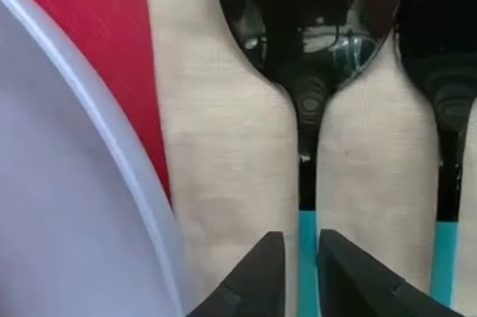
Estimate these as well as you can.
Q1. To guard the fork @ (x=463, y=37) against a sideways collision with the spoon @ (x=309, y=24), on which side of the fork @ (x=463, y=37) should a bumper go, left or right?
A1. Left

Q2. If the arm must grab whichever item is horizontally nearer the left edge of the image, which does it take, the fork @ (x=463, y=37) or the spoon @ (x=309, y=24)?
A2. The spoon

